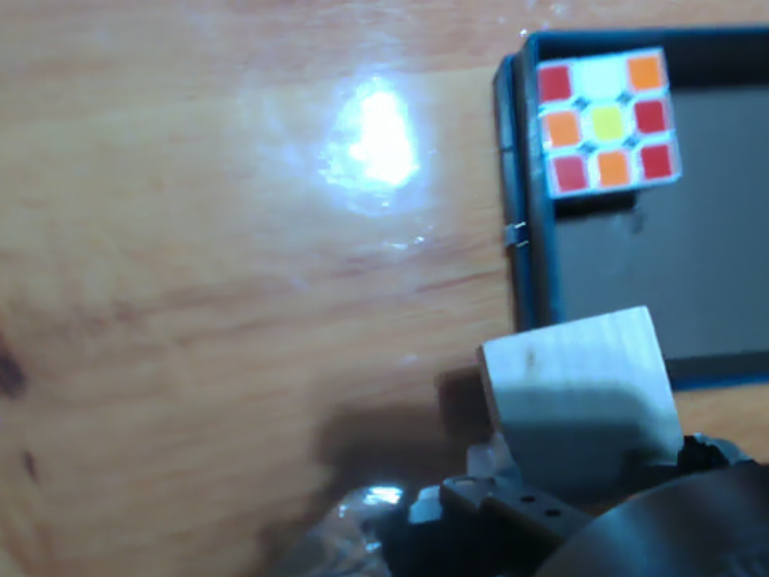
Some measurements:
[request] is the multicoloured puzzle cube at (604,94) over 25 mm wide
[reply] yep
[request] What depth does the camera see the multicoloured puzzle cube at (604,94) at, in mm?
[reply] 300 mm
